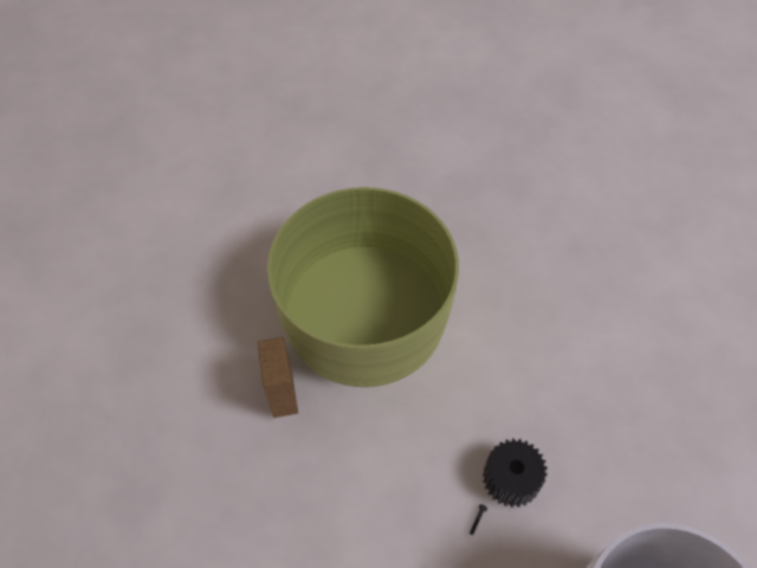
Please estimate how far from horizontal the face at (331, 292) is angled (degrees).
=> 0°
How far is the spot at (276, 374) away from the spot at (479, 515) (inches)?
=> 6 inches
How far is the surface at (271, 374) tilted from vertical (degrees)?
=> 90°
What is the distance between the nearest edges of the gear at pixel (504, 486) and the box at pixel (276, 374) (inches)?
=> 5 inches
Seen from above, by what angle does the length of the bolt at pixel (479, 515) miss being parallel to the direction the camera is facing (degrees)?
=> 28°
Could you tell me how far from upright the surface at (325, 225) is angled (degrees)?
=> 3°
